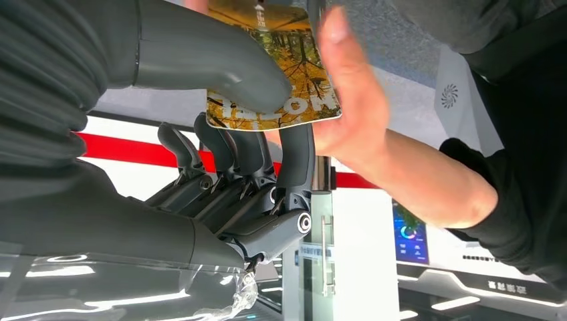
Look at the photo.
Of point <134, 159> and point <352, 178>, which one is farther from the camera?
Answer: Point <352, 178>.
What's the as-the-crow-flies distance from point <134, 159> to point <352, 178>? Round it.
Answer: About 60 centimetres.
